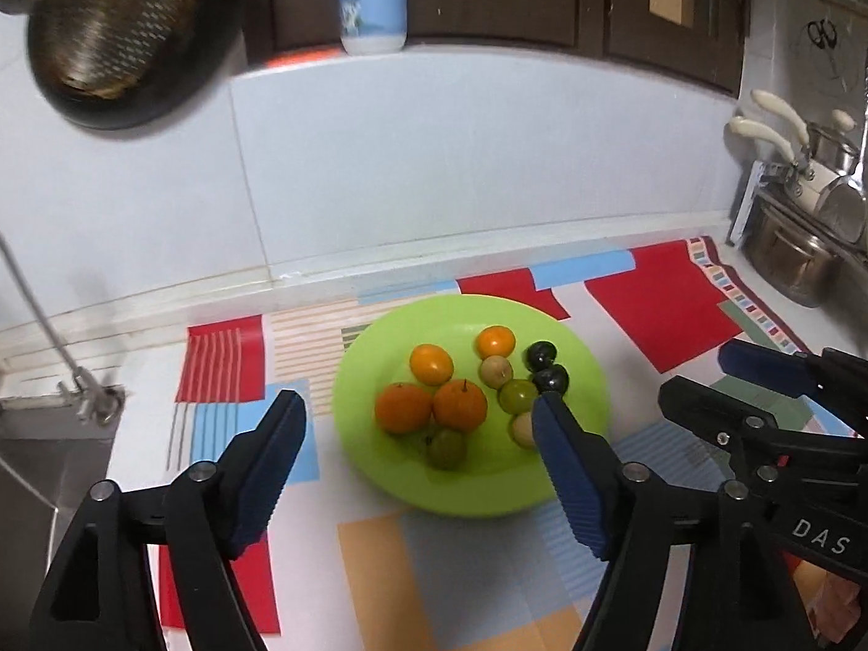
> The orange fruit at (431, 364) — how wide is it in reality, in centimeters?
3.5 cm.
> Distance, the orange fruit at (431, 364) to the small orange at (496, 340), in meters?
0.060 m.
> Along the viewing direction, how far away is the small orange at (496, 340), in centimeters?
31.0 cm.
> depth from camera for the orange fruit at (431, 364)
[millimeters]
292 mm.
